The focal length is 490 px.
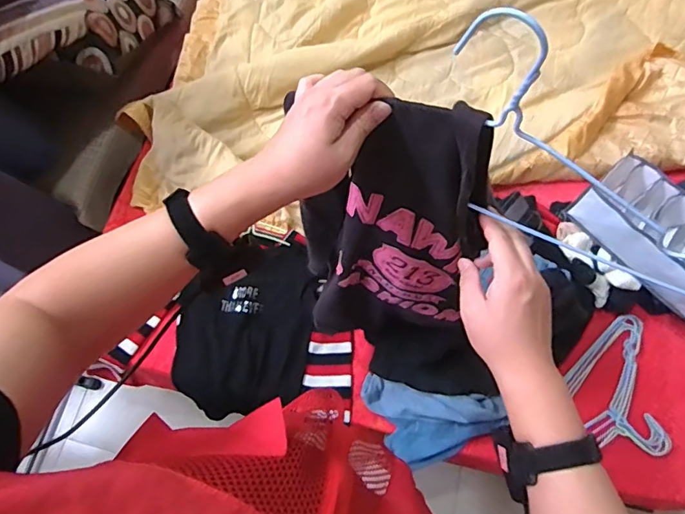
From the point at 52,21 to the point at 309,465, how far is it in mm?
1140

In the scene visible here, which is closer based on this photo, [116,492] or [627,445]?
[116,492]

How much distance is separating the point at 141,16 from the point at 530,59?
3.749ft

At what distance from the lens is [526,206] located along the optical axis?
3.726 ft

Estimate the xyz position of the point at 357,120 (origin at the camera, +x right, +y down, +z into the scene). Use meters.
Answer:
(0.013, -0.119, 0.431)

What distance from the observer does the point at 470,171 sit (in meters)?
0.428

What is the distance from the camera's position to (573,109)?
4.383 feet

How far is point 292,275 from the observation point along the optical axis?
3.897 ft

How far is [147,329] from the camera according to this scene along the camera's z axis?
115.9 cm

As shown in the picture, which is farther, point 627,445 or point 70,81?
point 70,81

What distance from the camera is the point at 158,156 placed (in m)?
1.288

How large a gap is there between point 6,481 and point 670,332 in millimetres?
1335

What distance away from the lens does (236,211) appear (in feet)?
1.403

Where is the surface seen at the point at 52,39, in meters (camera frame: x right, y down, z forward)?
(-0.656, -0.490, 1.107)

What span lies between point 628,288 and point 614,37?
0.870 metres

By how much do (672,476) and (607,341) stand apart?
30.8 centimetres

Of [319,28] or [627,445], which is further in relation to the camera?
[319,28]

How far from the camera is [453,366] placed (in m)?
0.992

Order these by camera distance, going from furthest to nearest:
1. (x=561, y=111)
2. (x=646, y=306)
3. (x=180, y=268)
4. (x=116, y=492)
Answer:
(x=561, y=111), (x=646, y=306), (x=180, y=268), (x=116, y=492)

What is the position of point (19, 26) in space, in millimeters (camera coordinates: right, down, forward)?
(-680, -482, 1031)

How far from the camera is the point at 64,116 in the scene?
133.6 centimetres

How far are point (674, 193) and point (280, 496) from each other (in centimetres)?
113.6

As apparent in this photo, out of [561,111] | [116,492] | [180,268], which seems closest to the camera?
[116,492]
